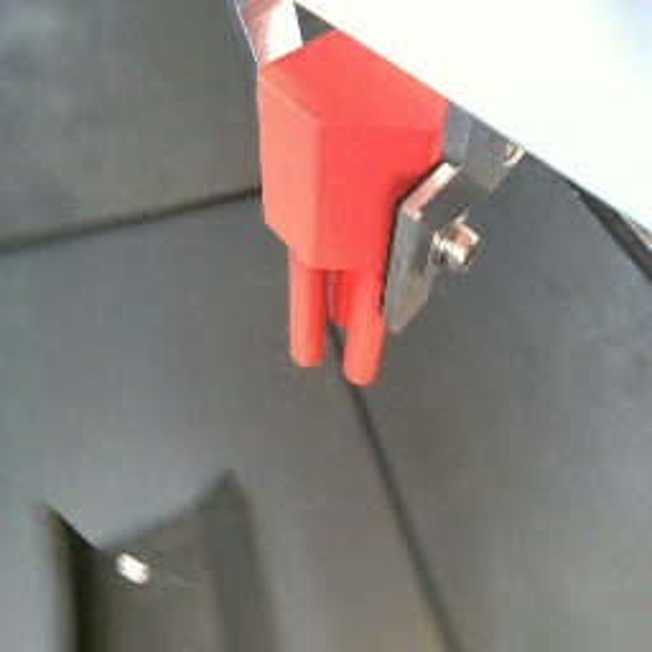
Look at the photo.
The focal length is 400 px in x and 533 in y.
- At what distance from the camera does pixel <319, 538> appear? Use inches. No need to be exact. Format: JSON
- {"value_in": 12}
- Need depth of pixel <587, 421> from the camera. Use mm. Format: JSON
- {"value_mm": 253}
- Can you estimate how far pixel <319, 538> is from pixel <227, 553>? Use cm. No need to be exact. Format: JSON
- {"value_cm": 7}
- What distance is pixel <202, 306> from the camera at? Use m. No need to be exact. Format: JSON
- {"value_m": 0.39}
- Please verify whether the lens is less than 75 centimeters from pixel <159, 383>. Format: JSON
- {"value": true}
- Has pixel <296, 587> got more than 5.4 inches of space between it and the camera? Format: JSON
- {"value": true}
